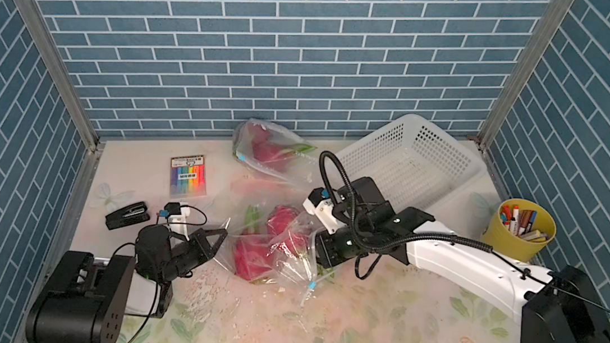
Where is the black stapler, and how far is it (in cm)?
(135, 213), 104.1 cm
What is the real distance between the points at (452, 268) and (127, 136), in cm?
102.1
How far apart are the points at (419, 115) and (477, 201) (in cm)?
28.0
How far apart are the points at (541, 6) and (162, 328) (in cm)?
111.9
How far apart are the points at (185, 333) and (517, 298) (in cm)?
64.1
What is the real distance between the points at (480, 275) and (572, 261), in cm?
57.4
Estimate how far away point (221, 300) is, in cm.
92.2
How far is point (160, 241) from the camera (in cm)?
75.7
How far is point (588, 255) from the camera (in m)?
0.867
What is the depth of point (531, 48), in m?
1.019
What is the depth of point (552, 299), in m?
0.491
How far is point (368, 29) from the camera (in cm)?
99.6
